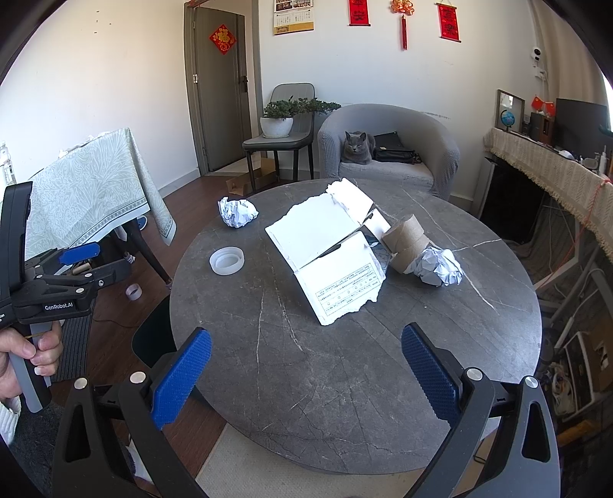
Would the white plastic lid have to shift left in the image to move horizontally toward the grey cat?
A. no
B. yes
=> A.
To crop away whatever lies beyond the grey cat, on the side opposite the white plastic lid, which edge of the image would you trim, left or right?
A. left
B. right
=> B.
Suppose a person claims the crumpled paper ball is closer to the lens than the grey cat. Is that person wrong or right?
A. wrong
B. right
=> B.
